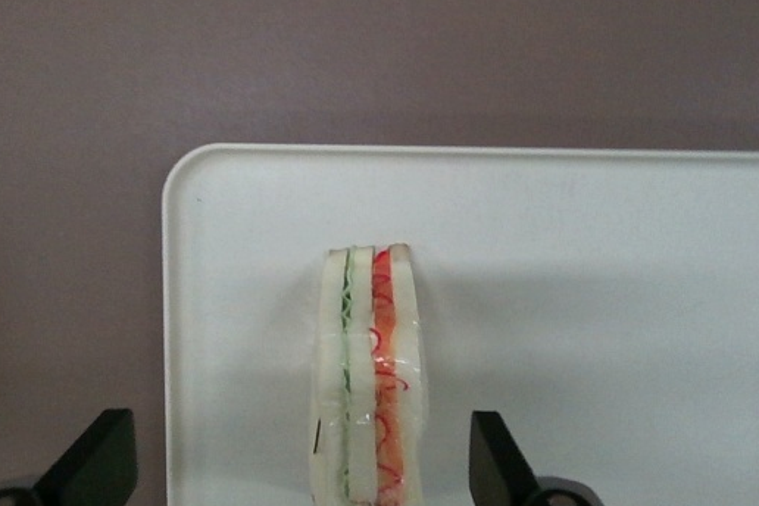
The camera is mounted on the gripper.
How far is the sandwich from the end effector fingertips?
A) 39 millimetres B) 108 millimetres C) 65 millimetres D) 23 millimetres
B
